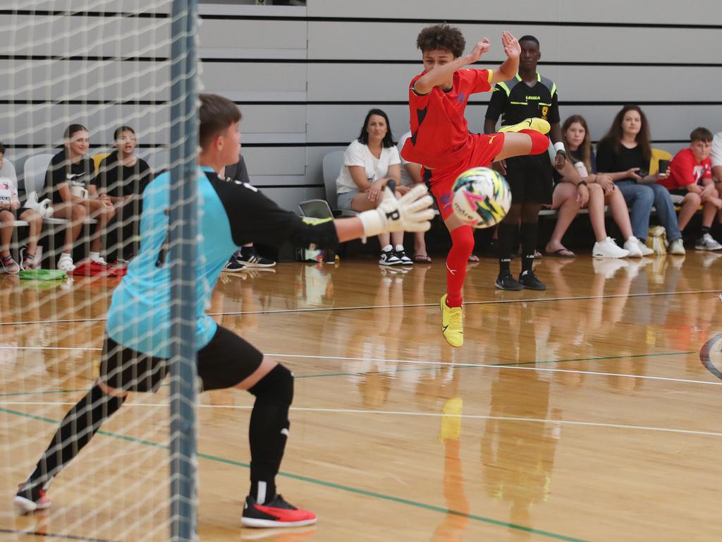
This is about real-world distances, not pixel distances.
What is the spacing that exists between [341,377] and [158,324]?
14.3ft

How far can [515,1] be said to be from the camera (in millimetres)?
21690

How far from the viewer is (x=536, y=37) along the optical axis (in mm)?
21941

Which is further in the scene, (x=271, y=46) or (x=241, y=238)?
(x=271, y=46)

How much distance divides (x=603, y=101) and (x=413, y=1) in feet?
9.47

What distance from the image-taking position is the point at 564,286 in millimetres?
16685

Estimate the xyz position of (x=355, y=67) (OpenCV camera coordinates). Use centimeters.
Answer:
(-5, -203, 2076)

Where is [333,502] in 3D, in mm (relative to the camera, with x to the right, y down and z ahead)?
(-88, 754, 6759)

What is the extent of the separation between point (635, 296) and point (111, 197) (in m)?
4.32

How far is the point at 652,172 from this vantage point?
71.5ft

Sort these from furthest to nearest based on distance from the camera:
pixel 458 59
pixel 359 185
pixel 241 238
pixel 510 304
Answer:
1. pixel 359 185
2. pixel 510 304
3. pixel 458 59
4. pixel 241 238

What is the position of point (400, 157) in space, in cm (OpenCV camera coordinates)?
(37, -108, 1981)

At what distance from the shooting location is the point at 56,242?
17.4 meters

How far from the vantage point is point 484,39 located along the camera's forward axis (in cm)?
1056

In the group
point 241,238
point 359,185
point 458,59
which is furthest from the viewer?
point 359,185

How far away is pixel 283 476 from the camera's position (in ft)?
23.8

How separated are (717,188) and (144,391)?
16.6 m

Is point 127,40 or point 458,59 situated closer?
point 458,59

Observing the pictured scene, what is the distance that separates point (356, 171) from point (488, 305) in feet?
15.4

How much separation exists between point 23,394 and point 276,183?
36.3ft

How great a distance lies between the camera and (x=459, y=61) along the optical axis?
10018mm

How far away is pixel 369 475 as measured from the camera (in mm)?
7331

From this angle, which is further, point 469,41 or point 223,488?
point 469,41
